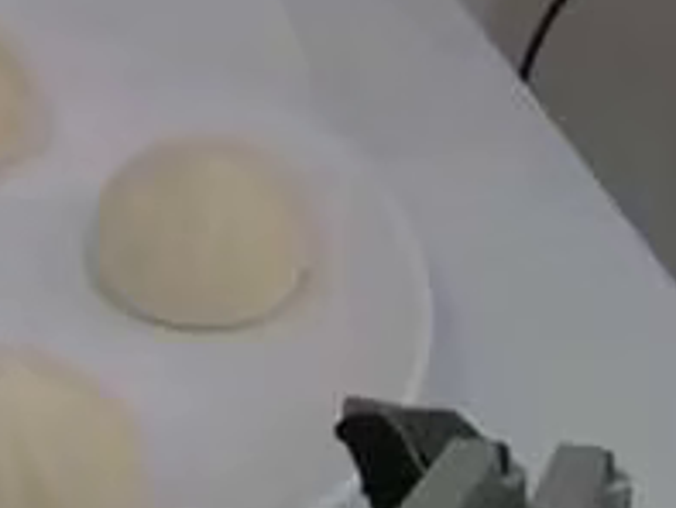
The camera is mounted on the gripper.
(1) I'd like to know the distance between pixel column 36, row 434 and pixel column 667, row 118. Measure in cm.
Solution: Around 62.3 cm.
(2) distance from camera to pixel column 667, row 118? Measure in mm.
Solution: 833 mm.
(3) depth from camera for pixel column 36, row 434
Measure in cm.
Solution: The camera is 30.4 cm from pixel column 36, row 434.
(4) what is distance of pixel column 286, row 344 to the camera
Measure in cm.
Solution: Pixel column 286, row 344 sits about 40.0 cm away.
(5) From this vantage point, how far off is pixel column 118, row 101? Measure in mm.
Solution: 512 mm or so.
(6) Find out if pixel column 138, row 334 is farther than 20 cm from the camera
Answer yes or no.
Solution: Yes.
